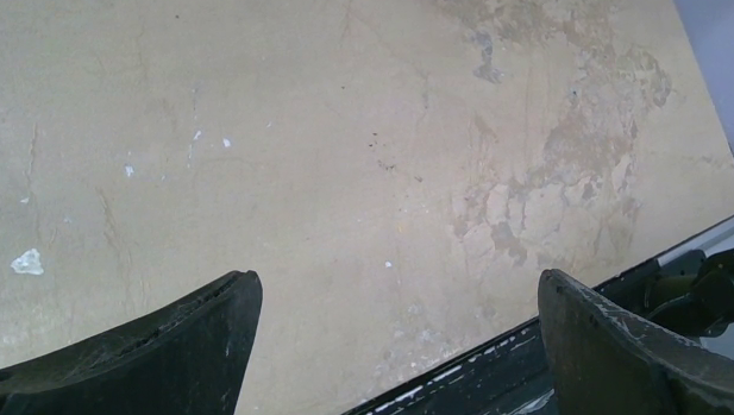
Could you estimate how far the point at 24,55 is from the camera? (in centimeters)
around 38.1 centimeters
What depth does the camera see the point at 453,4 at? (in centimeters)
around 52.0 centimeters
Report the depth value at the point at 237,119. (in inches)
around 16.6 inches
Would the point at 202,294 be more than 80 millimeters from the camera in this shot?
yes
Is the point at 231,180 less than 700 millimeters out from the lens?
yes
